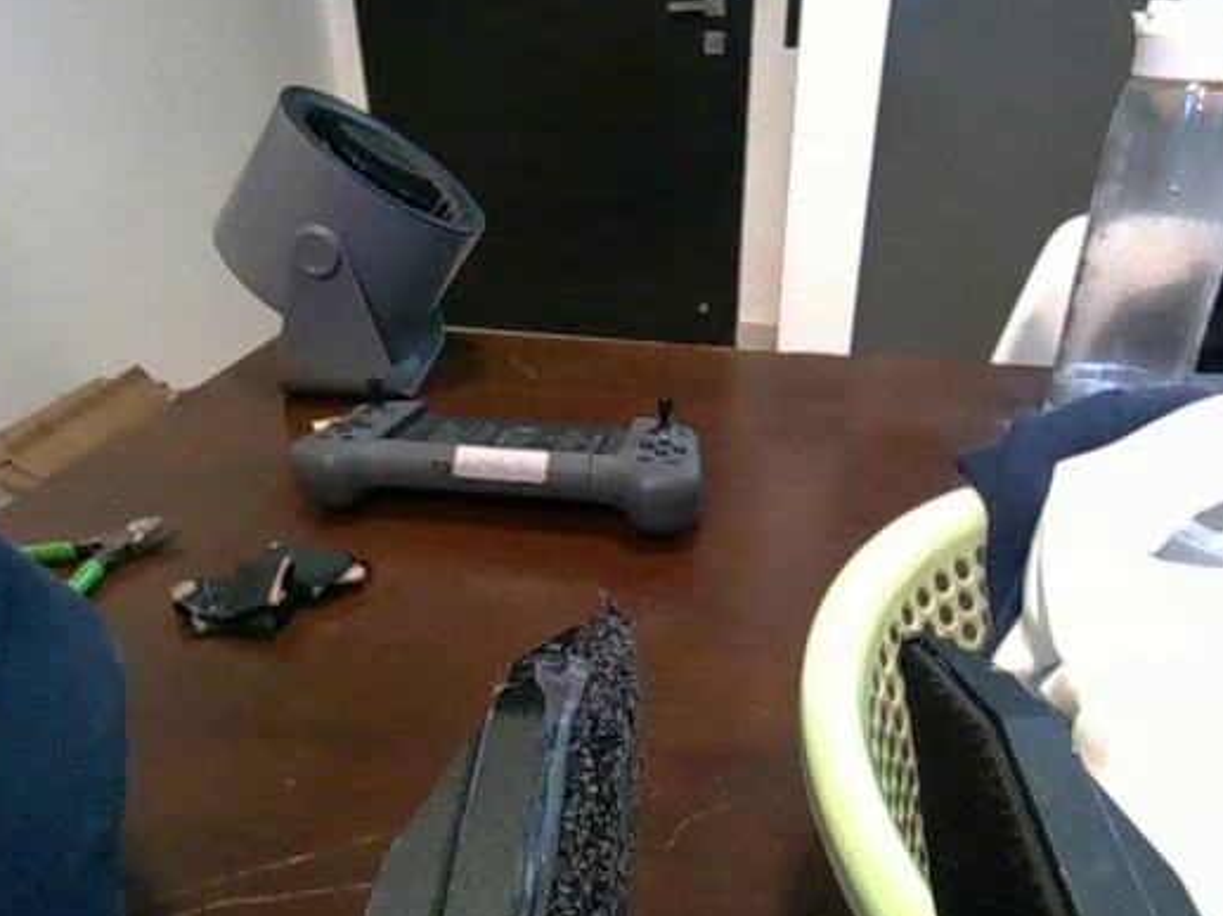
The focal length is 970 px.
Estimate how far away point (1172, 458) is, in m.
0.302
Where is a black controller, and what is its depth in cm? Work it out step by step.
Pixel: (642, 467)
Opposite edges: (296, 467), (701, 467)
Size in the image = 701 - 296 = 405 px
Real size ≈ 20.6 cm
Distance = focal length · real size / size in the image = 970 · 20.6 / 405 = 49.3 cm
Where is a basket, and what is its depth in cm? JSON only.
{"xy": [916, 578], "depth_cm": 28.3}
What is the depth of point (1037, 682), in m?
0.248
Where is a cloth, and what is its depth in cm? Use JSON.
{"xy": [10, 680], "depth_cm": 20.2}
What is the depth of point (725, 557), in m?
0.479
